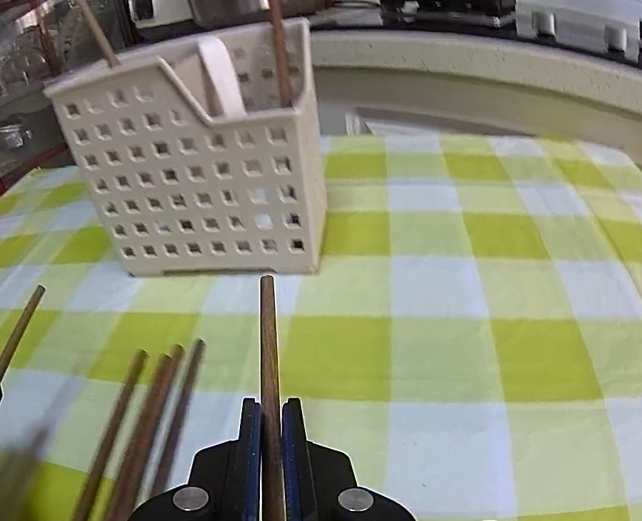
Question: the depth at the white spoon handle seen at (221,74)? Round it.
Answer: about 0.26m

Question: How much distance separates the camera from the spot at (158,163)? Round it.
Answer: about 0.24m

Question: By what amount is the spot at (378,104) deeper than the spot at (433,163)? Round it.
Answer: about 0.18m

Question: What distance separates the spot at (123,103) from the camera? Round it.
Answer: about 0.22m

